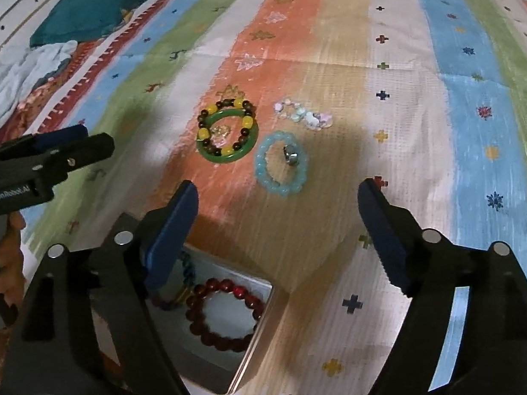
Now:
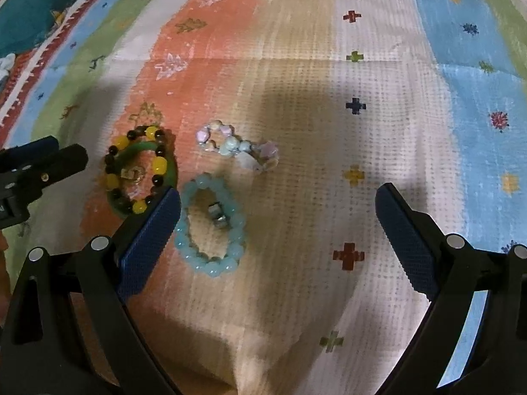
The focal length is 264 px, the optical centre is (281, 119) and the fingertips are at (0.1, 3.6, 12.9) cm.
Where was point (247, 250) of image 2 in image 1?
[309, 178]
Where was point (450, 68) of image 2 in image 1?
[449, 76]
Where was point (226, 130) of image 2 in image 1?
[296, 104]
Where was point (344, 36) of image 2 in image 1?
[376, 52]
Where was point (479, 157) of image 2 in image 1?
[466, 131]
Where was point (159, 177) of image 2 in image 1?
[246, 129]
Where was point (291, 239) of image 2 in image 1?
[339, 172]
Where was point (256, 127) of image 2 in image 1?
[315, 104]
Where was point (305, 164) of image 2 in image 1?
[349, 127]
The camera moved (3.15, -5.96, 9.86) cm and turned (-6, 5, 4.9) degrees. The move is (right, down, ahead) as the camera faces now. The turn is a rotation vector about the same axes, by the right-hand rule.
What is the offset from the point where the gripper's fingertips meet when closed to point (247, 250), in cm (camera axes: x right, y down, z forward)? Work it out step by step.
Same point in image 1: (309, 178)
Lens distortion: too large to triangulate
Depth ~ 16.1 cm
Right of the camera ~ -2.3 cm
Down from the camera ~ 8.8 cm
From the fingertips = (right, down, depth) - fingertips = (-2.3, 8.8, 16.1) - (0.1, 3.6, 12.9) = (-2.4, 5.2, 3.2) cm
Between the fingers? no
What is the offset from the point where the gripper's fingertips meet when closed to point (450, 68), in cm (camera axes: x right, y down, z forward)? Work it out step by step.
Same point in image 1: (449, 76)
Lens distortion: too large to triangulate
Depth ~ 21.3 cm
Right of the camera ~ 16.2 cm
Down from the camera ~ -4.9 cm
From the fingertips = (right, down, depth) - fingertips = (16.2, -4.9, 21.3) - (0.1, 3.6, 12.9) = (16.1, -8.5, 8.4) cm
Between the fingers? no
